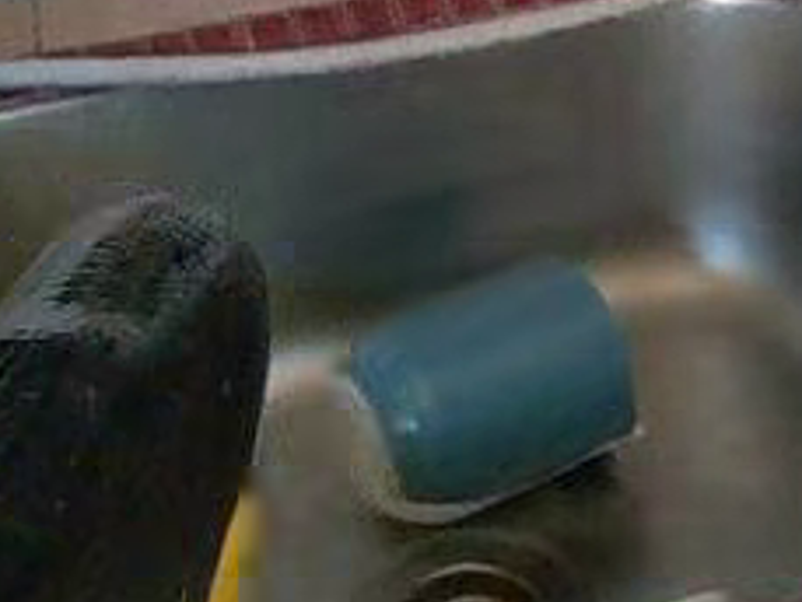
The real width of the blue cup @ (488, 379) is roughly 0.092 m.
